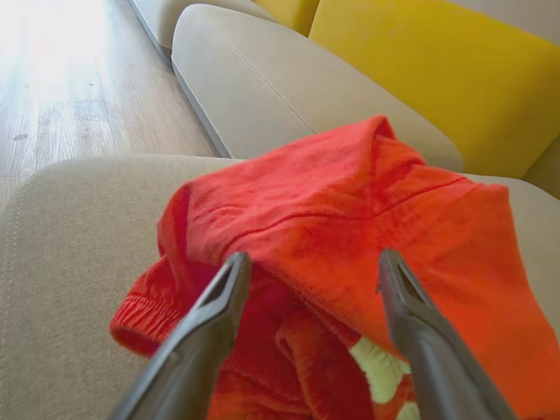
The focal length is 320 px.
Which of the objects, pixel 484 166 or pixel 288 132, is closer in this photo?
pixel 288 132

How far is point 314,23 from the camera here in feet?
4.853

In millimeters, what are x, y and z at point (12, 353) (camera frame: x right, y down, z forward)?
(-150, 81, 191)

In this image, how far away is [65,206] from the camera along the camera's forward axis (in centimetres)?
28.0

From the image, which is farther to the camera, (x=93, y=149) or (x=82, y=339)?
(x=93, y=149)

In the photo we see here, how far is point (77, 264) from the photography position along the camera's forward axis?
0.772 feet

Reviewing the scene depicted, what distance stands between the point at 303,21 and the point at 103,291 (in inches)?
66.67

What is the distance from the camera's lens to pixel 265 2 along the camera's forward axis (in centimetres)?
175.1

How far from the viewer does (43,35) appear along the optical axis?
1.468 meters

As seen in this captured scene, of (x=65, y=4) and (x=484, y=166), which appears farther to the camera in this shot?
(x=65, y=4)

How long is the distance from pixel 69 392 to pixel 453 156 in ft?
2.728

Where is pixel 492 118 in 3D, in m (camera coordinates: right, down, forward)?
(0.563, -0.244, 0.804)

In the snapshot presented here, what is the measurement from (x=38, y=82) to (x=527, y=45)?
4.873ft

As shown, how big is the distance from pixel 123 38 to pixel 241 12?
751mm

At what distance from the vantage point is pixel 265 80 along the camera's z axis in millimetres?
775

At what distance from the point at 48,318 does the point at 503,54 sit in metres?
1.044

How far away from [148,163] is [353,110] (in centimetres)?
52.0

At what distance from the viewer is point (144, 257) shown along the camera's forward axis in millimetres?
245

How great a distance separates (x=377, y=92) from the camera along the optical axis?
3.071 ft

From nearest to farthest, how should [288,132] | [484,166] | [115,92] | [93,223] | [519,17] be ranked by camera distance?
[93,223]
[288,132]
[484,166]
[519,17]
[115,92]

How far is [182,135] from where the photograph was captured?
112.7cm

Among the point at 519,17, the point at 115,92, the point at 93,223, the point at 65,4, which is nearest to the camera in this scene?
the point at 93,223

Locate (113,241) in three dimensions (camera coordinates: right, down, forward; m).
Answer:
(-0.123, 0.024, 0.253)
